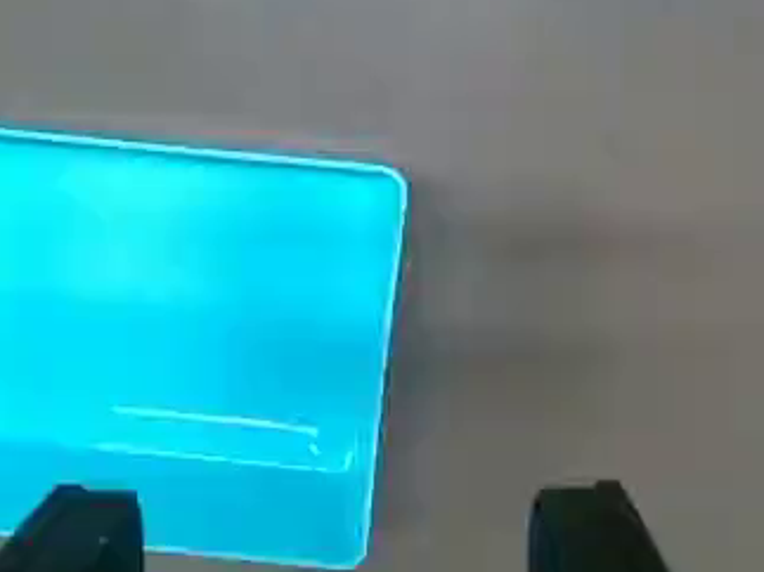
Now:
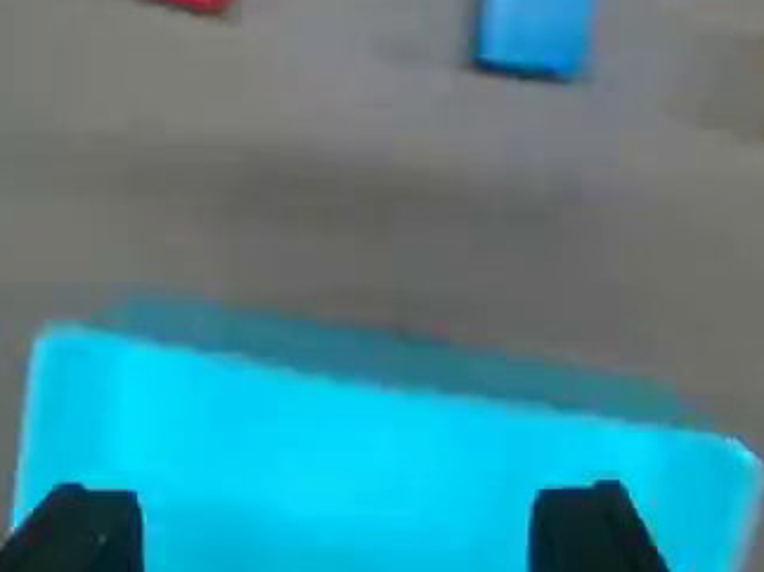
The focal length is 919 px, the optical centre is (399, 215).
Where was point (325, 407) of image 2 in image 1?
[103, 199]
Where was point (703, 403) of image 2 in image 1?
[419, 171]
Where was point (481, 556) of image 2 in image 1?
[249, 318]
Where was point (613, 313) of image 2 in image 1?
[332, 99]
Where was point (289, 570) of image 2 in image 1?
[93, 342]
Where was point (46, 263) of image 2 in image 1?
out of view
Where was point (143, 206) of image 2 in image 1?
out of view
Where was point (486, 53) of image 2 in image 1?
out of view
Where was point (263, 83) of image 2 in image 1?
out of view
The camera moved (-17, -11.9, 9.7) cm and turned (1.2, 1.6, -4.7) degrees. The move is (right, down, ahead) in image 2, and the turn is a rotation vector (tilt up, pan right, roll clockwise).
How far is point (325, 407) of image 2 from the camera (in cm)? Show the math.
Match in image 1: (103, 199)
Lens distortion: small
Corrected for the turn = (103, 199) rotated by (-1.2, -1.6, 4.7) degrees = (76, 193)
Shift in x = 76 - 325 = -249 px
Pixels from centre = 76 - 399 = -323 px
Depth = (focal length · move right - pixels from centre · move ahead) / shift = (919 · (-17) - (-323) · 9.7) / (-249) = (-15623 - (-3133.1)) / (-249) = -12489.9 / (-249) = 50.2 cm
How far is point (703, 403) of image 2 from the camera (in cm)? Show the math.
Match in image 1: (419, 171)
Lens distortion: small
Corrected for the turn = (419, 171) rotated by (-1.2, -1.6, 4.7) degrees = (396, 191)
Shift in x = 396 - 703 = -307 px
Pixels from centre = 396 - 399 = -3 px
Depth = (focal length · move right - pixels from centre · move ahead) / shift = (919 · (-17) - (-3) · 9.7) / (-307) = (-15623 - (-29.1)) / (-307) = -15593.9 / (-307) = 50.8 cm
